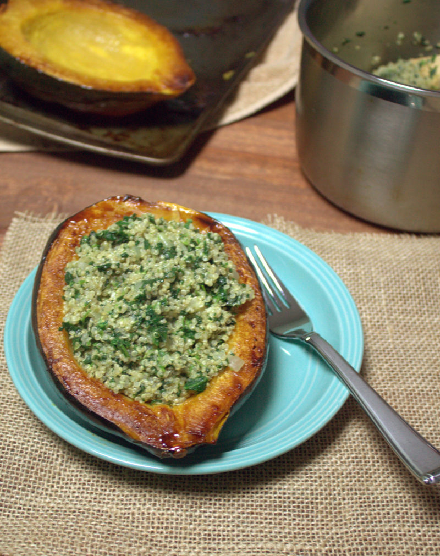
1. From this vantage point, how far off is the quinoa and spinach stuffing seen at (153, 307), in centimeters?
39.7 centimeters
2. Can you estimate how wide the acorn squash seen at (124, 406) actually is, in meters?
0.110 meters
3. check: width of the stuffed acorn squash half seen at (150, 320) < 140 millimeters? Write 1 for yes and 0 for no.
1
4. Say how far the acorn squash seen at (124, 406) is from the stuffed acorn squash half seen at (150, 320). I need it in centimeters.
4.3 centimeters
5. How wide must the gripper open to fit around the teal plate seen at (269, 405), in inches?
6.9 inches
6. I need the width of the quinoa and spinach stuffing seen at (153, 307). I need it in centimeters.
9.5 centimeters
